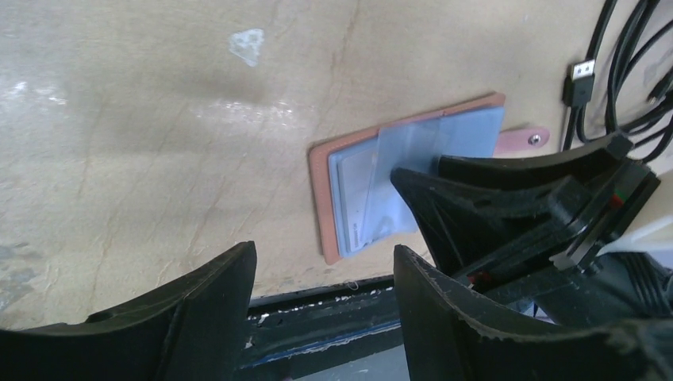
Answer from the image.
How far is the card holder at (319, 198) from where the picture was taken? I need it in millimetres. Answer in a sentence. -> It's roughly 230 millimetres from the lens.
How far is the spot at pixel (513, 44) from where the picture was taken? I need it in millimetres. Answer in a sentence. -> It's roughly 239 millimetres from the lens.
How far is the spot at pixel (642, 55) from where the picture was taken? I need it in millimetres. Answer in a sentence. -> It's roughly 325 millimetres from the lens.
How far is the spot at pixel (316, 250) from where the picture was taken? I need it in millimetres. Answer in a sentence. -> It's roughly 266 millimetres from the lens.
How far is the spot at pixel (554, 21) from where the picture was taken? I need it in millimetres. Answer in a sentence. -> It's roughly 245 millimetres from the lens.
